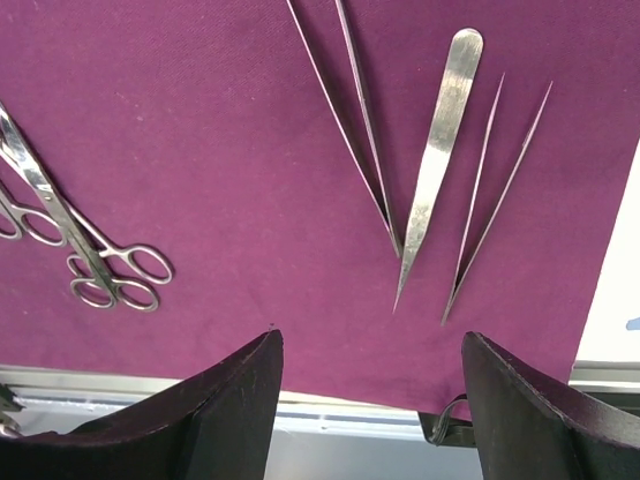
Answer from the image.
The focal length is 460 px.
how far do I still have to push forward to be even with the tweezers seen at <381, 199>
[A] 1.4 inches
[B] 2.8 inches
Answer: B
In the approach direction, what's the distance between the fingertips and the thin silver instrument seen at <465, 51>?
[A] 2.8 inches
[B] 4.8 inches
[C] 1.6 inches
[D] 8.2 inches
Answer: A
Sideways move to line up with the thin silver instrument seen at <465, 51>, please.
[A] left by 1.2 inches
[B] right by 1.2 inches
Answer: B
